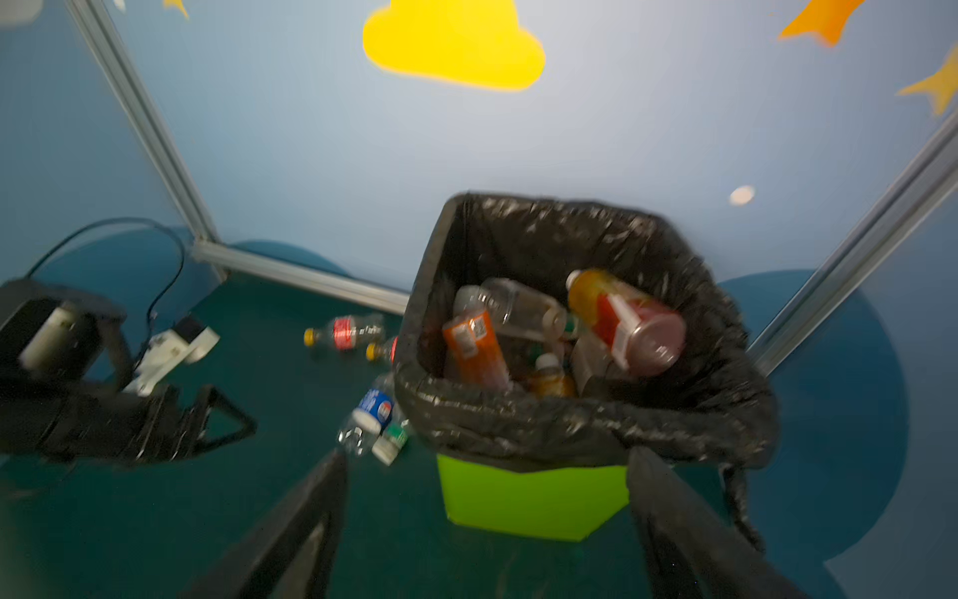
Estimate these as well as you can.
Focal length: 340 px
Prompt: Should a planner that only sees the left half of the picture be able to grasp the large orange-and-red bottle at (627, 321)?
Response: No

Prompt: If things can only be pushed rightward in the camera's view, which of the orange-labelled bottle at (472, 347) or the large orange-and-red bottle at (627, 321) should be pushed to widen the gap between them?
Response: The large orange-and-red bottle

